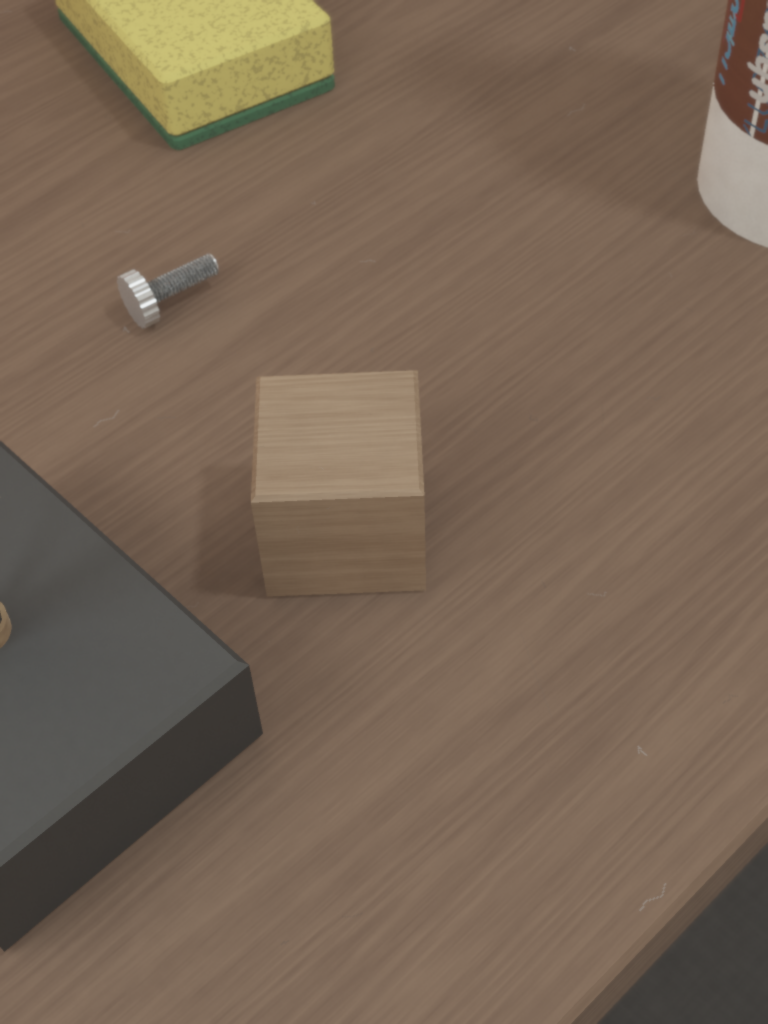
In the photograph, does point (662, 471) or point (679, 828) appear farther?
point (662, 471)

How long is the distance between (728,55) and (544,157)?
8.5 centimetres

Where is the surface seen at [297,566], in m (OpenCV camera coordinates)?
(-0.024, 0.015, 0.395)

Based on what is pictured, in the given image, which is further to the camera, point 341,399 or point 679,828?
point 341,399

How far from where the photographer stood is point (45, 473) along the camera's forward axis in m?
0.44

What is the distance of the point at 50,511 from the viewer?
0.38 m

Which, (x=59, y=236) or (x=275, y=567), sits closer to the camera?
(x=275, y=567)

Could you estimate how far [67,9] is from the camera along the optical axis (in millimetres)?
577

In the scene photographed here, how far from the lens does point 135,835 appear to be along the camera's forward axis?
0.36 m

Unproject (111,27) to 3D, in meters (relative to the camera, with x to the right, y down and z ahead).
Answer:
(-0.103, -0.184, 0.536)

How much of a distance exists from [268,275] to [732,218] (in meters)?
0.16

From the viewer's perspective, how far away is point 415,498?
0.37m

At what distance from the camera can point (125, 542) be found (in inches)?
16.61

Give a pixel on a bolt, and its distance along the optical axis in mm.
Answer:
(161, 288), 473 mm

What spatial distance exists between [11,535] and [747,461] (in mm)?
219

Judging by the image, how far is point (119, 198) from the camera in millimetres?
522

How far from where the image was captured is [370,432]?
38.5cm

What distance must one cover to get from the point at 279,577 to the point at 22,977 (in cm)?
12.5
